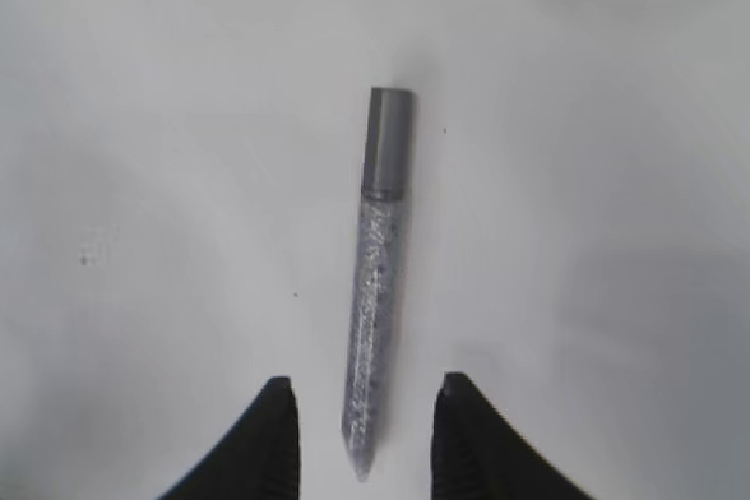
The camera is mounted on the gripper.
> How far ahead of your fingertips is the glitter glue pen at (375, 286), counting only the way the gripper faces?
Around 79 mm to go.
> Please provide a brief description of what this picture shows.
The picture shows a slender, pen-like object with a grey end and a speckled, glittery body tapering to a point, lying on a pale surface with two dark gripper fingers visible at the bottom edge.
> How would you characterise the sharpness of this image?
Soft and slightly blurry.
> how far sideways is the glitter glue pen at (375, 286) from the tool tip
About 6 mm to the right.
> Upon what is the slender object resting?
It is resting on a plain, pale surface.
